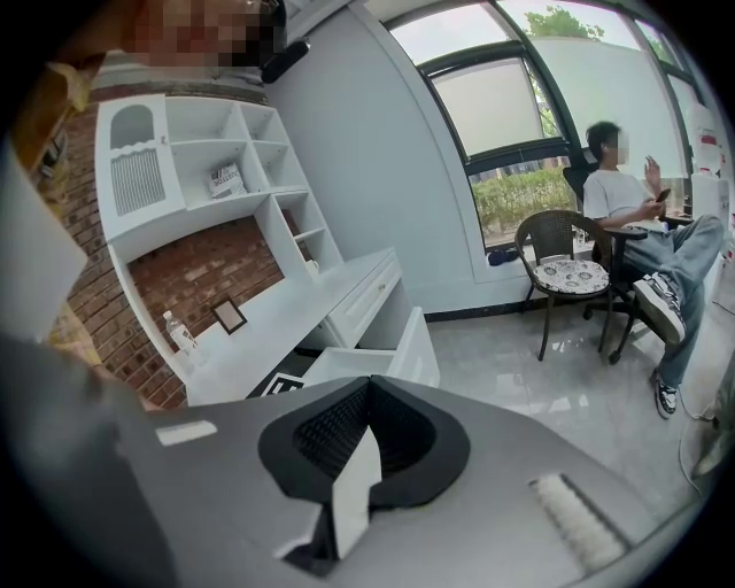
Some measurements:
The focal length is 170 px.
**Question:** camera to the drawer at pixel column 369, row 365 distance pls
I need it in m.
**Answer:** approx. 0.422m

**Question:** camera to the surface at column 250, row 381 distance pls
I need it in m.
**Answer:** approx. 0.281m

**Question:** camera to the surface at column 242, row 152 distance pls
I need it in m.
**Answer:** approx. 0.628m

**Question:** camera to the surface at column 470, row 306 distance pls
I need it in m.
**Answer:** approx. 1.164m

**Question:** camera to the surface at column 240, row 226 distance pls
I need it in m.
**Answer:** approx. 0.830m

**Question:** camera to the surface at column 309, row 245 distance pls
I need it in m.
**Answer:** approx. 1.098m

